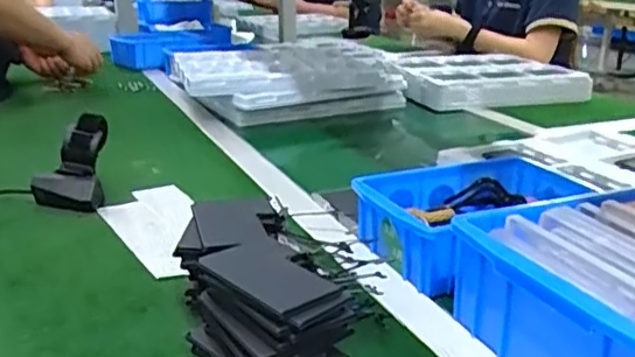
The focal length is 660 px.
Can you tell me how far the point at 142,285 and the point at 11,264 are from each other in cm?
11.5

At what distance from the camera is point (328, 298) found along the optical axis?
14.78 inches

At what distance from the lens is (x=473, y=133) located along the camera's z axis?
1.145m

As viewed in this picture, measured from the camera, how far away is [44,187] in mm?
685

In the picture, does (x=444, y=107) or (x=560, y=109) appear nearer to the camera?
(x=444, y=107)

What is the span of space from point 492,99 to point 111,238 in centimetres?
77.0

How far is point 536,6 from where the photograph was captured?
1.610m

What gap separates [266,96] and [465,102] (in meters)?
0.354

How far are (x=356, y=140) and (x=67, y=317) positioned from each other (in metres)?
0.748

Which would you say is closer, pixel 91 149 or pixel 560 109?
pixel 91 149

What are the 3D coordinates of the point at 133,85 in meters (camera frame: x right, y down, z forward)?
(-0.381, -0.193, 1.367)

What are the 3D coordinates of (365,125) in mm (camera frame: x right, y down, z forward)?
(85, -93, 1154)

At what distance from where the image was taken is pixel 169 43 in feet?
4.957

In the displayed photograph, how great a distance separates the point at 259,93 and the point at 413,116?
29.8cm

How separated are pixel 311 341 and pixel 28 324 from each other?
0.748ft

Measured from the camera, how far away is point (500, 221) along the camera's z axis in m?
0.473

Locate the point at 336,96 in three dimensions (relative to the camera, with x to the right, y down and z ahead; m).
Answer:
(0.032, -0.137, 1.098)

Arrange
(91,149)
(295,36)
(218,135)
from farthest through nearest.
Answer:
(295,36) > (218,135) > (91,149)

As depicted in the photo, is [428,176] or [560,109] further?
[560,109]

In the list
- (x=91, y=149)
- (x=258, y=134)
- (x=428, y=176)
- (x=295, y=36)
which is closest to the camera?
(x=428, y=176)

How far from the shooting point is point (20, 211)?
0.668 metres

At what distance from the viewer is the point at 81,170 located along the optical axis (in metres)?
0.698

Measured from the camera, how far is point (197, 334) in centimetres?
42.4
